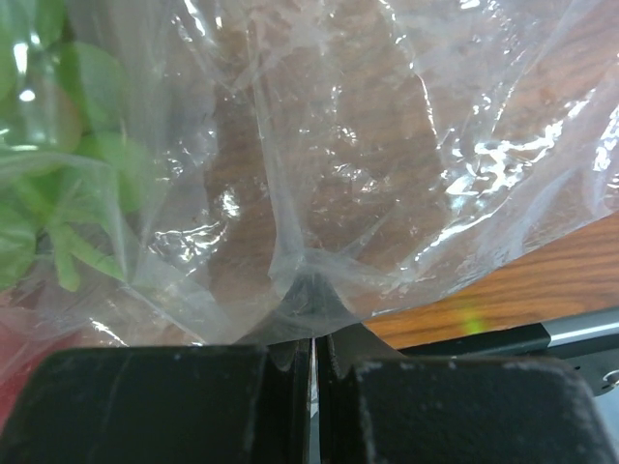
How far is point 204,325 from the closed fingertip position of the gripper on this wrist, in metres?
0.05

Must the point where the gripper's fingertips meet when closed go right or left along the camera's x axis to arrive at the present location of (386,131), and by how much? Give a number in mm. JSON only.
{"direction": "right", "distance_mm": 22}

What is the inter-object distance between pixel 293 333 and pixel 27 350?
118 mm

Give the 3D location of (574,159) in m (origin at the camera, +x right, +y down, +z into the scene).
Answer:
(0.089, -0.027, 0.130)

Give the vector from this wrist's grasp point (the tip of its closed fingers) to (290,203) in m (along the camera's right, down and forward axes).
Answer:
(-0.007, -0.029, -0.026)

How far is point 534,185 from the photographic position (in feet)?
0.44

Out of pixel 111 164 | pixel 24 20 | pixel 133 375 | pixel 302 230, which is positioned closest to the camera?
pixel 133 375

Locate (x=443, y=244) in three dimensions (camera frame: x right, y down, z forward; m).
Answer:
(0.046, 0.002, 0.140)

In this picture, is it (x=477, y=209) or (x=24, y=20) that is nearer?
(x=24, y=20)

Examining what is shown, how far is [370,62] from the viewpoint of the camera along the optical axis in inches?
3.96

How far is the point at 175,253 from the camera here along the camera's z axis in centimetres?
12.9

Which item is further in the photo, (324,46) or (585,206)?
(585,206)

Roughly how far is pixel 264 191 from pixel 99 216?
5.0 centimetres

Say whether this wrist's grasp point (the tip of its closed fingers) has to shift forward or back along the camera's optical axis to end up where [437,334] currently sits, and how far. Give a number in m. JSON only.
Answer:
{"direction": "forward", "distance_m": 0.053}

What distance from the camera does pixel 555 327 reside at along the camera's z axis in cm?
22.2

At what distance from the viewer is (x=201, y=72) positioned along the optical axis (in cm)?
9.6

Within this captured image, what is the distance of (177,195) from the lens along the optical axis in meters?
0.12

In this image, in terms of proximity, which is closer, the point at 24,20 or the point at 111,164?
the point at 24,20

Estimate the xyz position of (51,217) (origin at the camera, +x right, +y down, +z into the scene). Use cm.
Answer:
(-7.9, -0.6, 11.2)

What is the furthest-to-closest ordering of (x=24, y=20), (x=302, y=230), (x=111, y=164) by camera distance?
(x=302, y=230)
(x=111, y=164)
(x=24, y=20)

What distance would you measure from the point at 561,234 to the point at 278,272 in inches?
4.73

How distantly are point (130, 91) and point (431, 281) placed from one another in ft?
0.41

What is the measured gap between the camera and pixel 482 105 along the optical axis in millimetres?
113

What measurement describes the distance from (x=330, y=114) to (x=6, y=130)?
3.31 inches

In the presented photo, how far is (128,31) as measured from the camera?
0.09 m

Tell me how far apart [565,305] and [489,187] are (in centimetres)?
12.0

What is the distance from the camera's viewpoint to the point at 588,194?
14.4 cm
